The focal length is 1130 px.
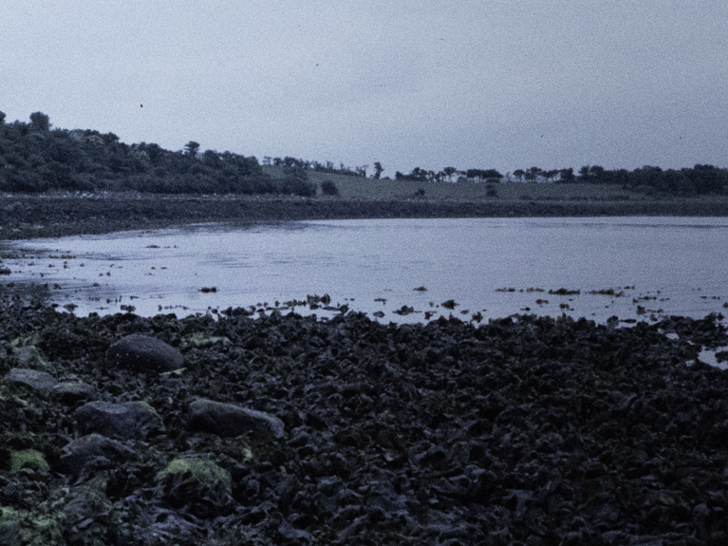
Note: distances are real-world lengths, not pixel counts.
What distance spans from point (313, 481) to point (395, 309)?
570 inches

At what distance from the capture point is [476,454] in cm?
969

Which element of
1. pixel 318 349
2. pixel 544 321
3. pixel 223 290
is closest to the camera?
pixel 318 349

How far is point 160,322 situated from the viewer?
1835cm

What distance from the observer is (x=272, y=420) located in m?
10.5

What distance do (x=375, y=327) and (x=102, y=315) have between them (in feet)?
15.8

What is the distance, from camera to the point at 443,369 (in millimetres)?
14153

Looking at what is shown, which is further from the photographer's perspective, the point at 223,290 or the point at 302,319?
the point at 223,290

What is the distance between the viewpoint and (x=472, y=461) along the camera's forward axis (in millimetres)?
9502

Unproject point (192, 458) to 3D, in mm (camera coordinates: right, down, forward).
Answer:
(-1344, 1448, 8745)

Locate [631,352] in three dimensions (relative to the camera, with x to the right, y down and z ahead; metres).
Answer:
(3.65, 1.11, 15.69)

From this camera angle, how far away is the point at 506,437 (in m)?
10.3

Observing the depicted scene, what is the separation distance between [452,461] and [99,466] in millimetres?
2913

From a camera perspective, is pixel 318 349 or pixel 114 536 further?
pixel 318 349

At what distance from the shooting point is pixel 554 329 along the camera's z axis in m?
18.3

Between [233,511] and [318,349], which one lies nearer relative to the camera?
[233,511]

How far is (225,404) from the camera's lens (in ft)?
34.7

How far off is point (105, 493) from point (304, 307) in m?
14.7

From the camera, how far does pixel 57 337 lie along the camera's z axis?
15084mm

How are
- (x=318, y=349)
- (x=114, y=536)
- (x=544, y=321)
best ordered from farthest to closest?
1. (x=544, y=321)
2. (x=318, y=349)
3. (x=114, y=536)

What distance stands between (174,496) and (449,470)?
2.33m

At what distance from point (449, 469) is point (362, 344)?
7.28 meters

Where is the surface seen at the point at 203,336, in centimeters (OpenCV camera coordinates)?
(-242, 97, 1689)
